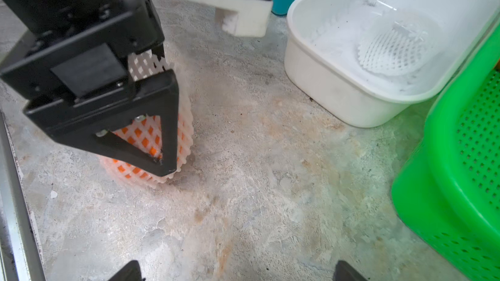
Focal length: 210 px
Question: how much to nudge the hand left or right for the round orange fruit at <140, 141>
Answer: Left 6.9 centimeters

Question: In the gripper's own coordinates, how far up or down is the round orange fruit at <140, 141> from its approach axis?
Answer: Up 2.8 centimeters

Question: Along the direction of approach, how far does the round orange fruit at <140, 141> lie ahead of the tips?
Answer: Around 7.4 centimeters

